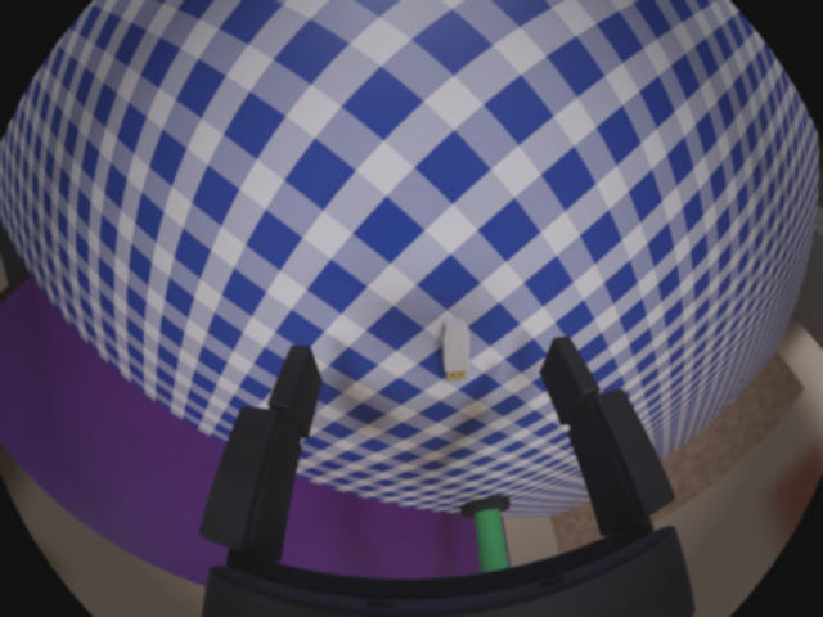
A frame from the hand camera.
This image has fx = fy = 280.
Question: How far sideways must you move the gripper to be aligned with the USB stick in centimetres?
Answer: right 1.5

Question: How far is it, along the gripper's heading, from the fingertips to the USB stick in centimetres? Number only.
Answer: 3.0

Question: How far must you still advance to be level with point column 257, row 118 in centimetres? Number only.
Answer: 4.0

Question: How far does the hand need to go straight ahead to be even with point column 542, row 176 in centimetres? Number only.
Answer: 4.1

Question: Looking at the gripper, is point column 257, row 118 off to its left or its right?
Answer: left

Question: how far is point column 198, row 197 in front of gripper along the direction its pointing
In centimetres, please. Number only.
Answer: 3.9

